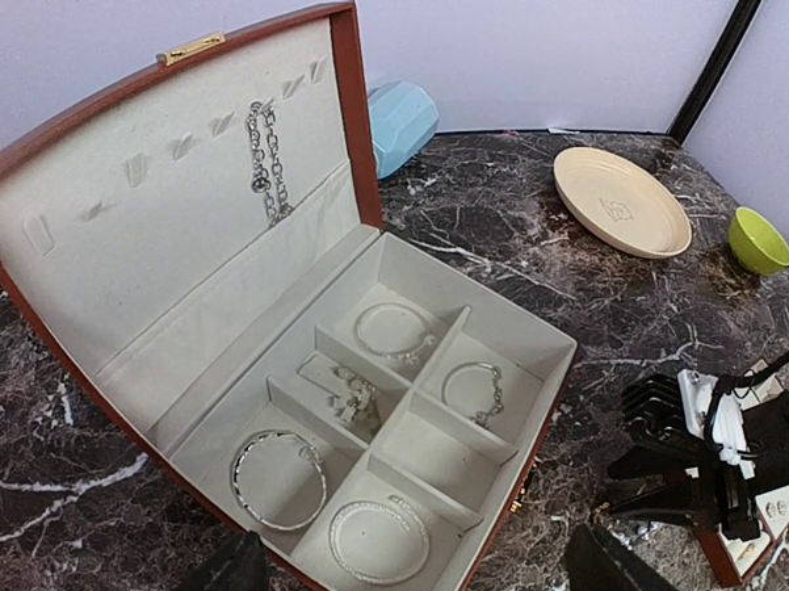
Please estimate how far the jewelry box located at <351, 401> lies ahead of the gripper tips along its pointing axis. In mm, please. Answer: 191 mm
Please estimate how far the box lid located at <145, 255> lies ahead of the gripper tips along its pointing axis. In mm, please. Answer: 121 mm
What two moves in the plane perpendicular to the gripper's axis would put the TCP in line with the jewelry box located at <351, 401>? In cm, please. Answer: 4.3 cm to the left / 8.8 cm down
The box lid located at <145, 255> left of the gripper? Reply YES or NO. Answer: YES
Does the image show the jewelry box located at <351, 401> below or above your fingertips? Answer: above
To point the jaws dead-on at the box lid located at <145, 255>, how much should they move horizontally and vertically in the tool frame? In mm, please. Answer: 129 mm to the left / 37 mm up
